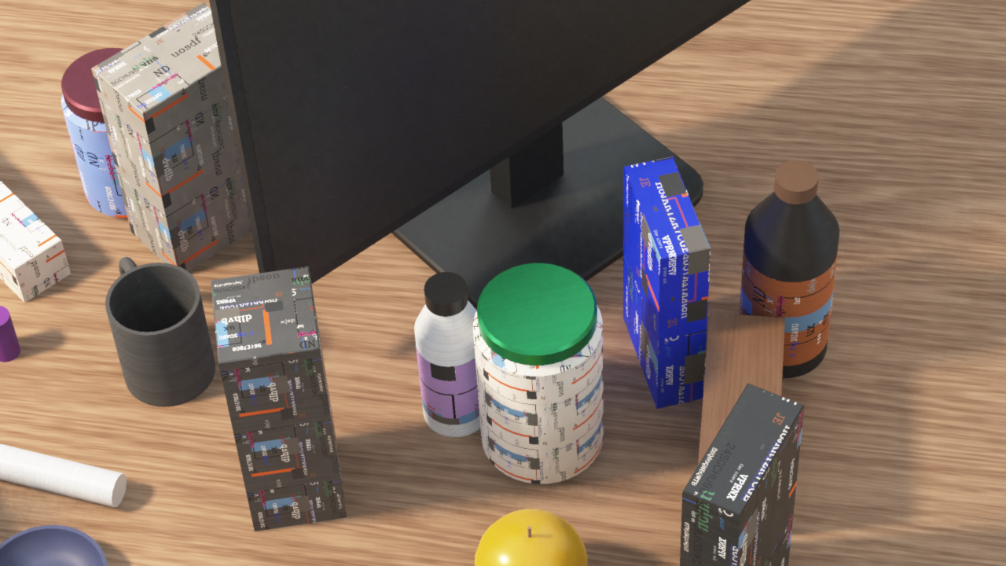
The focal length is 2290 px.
Query: Estimate the camera's range to the spot at 730,336. Answer in meters.
Result: 1.63 m
Query: From the viewpoint of this shot, is the bottle at pixel 447,357 under 3 m away? Reply YES or NO.
Result: YES
Query: For this image, determine the depth of the monitor at pixel 441,117. Answer in meters.
Result: 1.66 m
Query: Work out how far the box at pixel 665,281 is from the camera's viewpoint. Answer in meters.
Result: 1.58 m
Query: Can you tell how far the spot at 225,53 is from the camera in meters?
Result: 1.47 m
Query: At what distance from the camera does the spot at 457,354 appear in meters?
Result: 1.61 m
Query: Tell me the distance from the viewpoint to the spot at 35,301. Answer in meters.
Result: 1.79 m
Query: Report the depth value at the spot at 629,315. Answer in meters.
Result: 1.72 m
